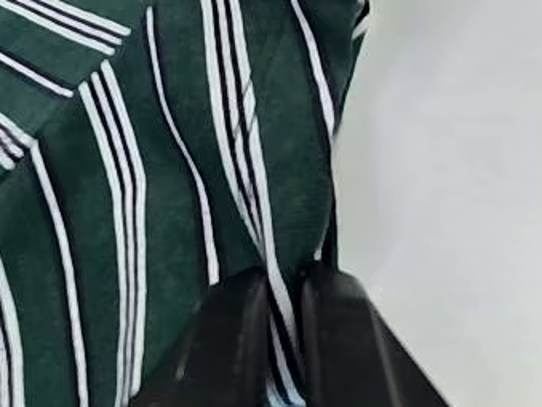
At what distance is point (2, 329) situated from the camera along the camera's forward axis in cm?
12.6

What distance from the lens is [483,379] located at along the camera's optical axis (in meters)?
0.10

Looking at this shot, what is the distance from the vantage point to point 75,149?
13.1 cm

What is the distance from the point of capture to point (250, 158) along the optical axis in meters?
0.10

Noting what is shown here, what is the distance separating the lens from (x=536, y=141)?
4.22 inches

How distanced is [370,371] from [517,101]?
0.264 feet

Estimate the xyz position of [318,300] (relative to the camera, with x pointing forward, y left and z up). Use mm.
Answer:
(77, -8, -16)

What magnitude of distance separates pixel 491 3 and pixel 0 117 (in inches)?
5.64

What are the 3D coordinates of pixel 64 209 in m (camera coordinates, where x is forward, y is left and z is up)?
(0.127, 0.052, -0.002)

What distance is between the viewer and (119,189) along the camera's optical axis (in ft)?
0.40

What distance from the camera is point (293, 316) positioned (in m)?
0.09

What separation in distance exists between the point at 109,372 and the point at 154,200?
43mm

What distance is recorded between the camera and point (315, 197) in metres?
0.10

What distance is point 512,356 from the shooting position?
0.312 feet

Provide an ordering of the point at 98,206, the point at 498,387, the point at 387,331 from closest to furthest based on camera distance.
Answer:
the point at 387,331
the point at 498,387
the point at 98,206

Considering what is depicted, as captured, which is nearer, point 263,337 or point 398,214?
point 263,337

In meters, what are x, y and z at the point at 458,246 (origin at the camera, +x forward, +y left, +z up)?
(0.106, -0.042, -0.010)

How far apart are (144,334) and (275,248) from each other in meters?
0.04

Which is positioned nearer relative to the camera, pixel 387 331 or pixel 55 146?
pixel 387 331

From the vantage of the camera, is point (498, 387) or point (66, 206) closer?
point (498, 387)

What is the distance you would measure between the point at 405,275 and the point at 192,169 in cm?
5.5

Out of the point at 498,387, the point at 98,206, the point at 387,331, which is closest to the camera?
the point at 387,331
